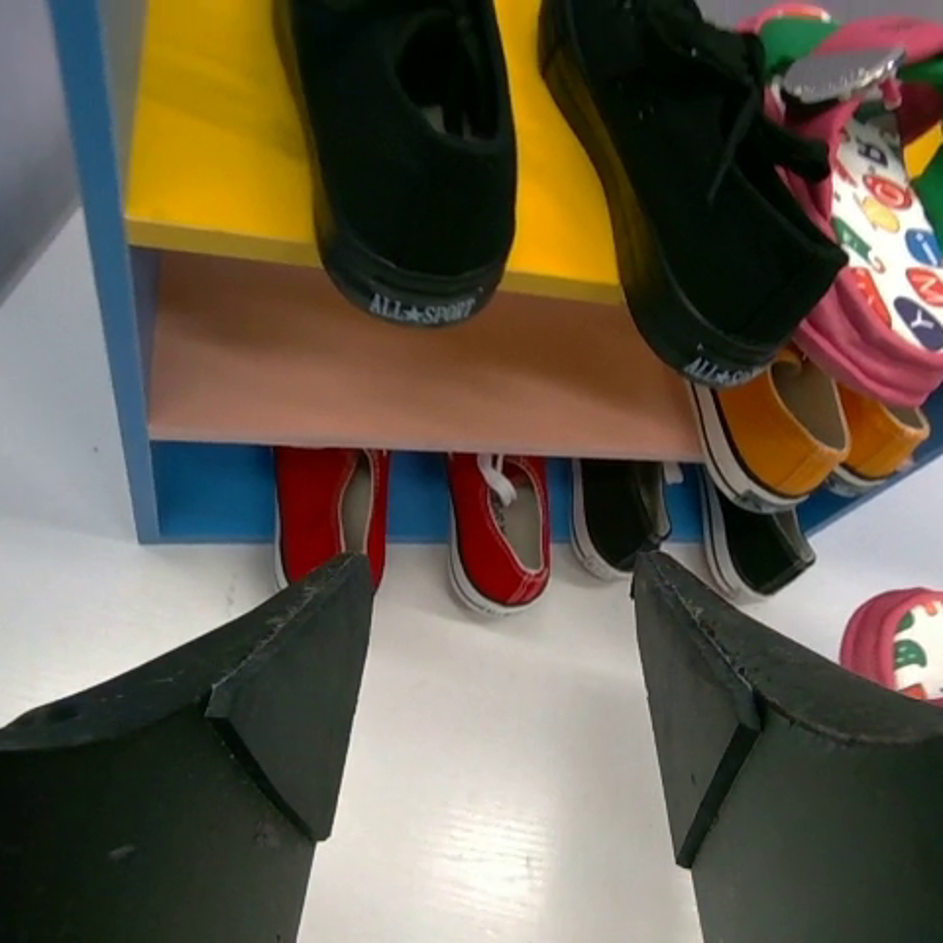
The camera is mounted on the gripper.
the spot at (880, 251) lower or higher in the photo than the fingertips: Higher.
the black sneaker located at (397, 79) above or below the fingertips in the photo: Above.
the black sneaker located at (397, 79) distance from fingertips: 16 centimeters.
